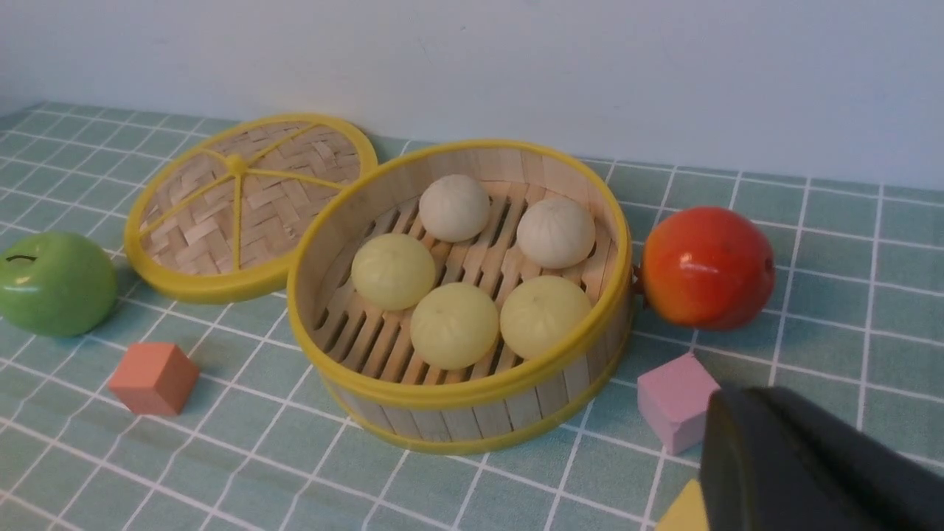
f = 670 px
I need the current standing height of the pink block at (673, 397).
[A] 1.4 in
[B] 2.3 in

A

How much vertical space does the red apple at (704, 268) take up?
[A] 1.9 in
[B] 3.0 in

B

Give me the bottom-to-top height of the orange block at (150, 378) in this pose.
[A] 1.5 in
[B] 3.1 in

A

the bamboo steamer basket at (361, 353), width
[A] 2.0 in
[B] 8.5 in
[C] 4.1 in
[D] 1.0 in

B

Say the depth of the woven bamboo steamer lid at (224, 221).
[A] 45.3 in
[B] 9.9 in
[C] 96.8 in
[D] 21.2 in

D

